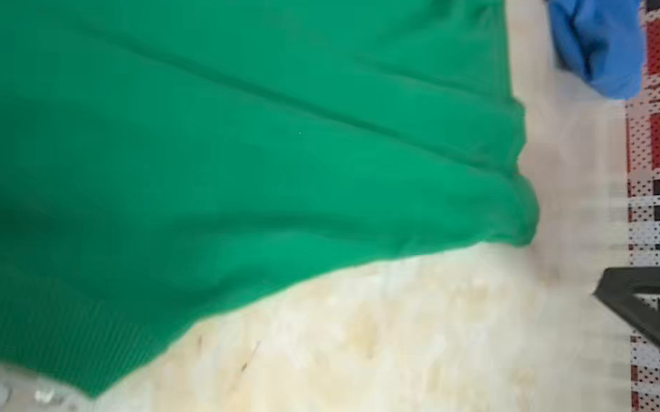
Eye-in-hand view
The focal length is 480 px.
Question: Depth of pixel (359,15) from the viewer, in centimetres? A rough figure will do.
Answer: That's 23 centimetres.

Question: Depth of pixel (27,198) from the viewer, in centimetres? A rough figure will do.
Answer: That's 11 centimetres.

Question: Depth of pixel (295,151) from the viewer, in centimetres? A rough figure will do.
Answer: That's 20 centimetres.

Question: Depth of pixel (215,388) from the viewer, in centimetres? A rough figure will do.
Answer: That's 17 centimetres.

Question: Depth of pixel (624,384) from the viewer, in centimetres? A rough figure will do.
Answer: That's 63 centimetres.

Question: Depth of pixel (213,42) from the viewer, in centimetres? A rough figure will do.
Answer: That's 16 centimetres.

